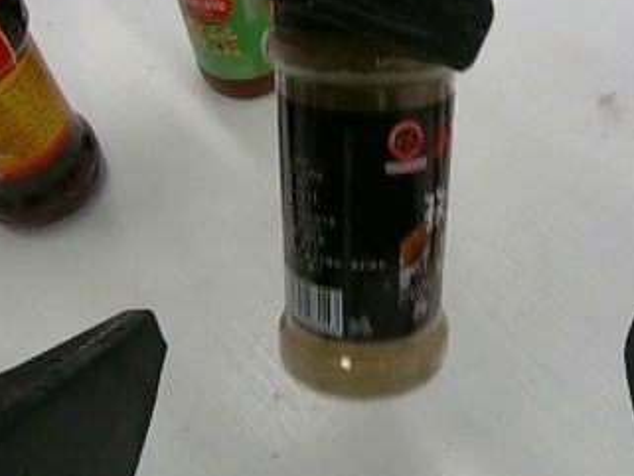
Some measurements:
range to point x=623, y=62: 41.2 cm.
nearer of point x=68, y=473 and point x=415, y=431: Point x=68, y=473.
nearest pick (point x=451, y=311, point x=145, y=168): Point x=451, y=311.
measured distance point x=145, y=168 to point x=397, y=226: 27.5 cm.
point x=471, y=253 distance from lens: 36.1 cm.
depth at point x=397, y=226: 15.0 cm.
Distance (point x=623, y=62, point x=68, y=473): 38.4 cm.
